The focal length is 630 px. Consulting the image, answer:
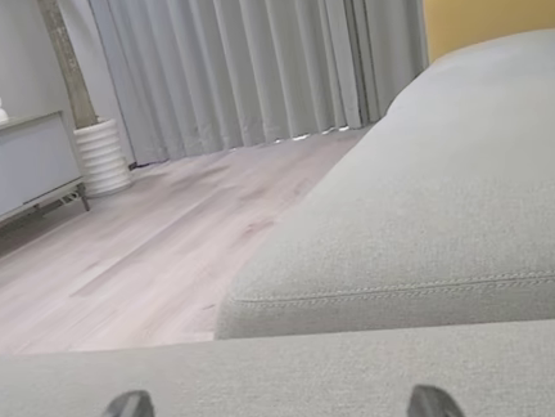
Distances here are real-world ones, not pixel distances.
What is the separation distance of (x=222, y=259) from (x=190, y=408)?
5.276 ft

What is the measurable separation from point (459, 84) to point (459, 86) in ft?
0.165

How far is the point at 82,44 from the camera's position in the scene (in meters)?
4.070

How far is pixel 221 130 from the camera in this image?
4157 millimetres

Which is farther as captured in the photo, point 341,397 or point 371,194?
point 371,194

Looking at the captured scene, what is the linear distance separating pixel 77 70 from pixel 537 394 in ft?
11.684

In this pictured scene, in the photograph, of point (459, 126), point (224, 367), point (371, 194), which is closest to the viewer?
point (224, 367)

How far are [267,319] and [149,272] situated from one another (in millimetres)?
1440

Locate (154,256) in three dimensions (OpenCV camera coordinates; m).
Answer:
(-0.418, 0.164, 2.170)

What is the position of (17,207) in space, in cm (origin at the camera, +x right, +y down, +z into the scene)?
(-114.0, 0.1, 283.0)

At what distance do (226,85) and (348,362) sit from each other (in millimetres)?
3800

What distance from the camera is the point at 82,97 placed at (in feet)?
11.755

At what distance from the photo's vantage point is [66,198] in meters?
3.539

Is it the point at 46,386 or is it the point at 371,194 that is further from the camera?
the point at 371,194

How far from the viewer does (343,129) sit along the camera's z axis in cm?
387.4

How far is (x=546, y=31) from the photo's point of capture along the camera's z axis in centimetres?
235.6

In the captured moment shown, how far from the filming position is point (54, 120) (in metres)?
3.183

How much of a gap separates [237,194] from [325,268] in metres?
2.159

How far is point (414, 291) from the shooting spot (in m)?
0.570

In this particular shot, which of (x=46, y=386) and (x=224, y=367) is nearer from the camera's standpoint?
(x=224, y=367)

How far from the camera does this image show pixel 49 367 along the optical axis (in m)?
0.488

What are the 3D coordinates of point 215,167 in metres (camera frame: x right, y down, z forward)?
(-0.347, -0.211, 3.650)

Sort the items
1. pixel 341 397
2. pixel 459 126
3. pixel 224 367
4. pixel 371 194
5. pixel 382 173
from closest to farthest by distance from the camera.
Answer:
pixel 341 397, pixel 224 367, pixel 371 194, pixel 382 173, pixel 459 126
